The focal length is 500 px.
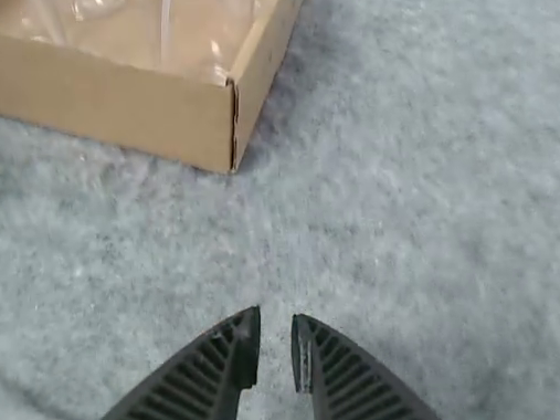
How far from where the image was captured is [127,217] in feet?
0.658

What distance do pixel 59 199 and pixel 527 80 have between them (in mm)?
251

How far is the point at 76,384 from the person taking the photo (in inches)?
6.63

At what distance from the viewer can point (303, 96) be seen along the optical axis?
0.250 m

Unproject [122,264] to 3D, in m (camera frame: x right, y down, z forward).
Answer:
(-0.059, 0.021, 0.191)

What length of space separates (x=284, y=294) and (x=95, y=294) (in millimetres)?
68

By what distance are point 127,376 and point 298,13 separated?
0.211 meters

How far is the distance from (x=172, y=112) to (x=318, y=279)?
88mm

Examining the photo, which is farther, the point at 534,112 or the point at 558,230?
the point at 534,112

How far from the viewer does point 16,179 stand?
0.206m

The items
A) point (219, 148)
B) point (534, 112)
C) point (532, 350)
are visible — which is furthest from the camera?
point (534, 112)

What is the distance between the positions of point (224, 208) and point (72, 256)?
0.059m

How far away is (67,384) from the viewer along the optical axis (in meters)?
0.168

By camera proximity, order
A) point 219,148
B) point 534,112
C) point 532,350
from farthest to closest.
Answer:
point 534,112
point 219,148
point 532,350

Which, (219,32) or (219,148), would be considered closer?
(219,148)

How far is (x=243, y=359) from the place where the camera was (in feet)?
0.369

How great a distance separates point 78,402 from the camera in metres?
0.165

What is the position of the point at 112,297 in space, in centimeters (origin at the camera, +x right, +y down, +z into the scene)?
(-6.0, 3.2, 18.4)

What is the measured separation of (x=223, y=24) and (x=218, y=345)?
0.677 feet

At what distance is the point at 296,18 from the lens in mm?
279

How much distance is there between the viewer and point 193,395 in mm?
95

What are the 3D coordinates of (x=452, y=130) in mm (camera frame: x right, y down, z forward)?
(85, -39, 243)
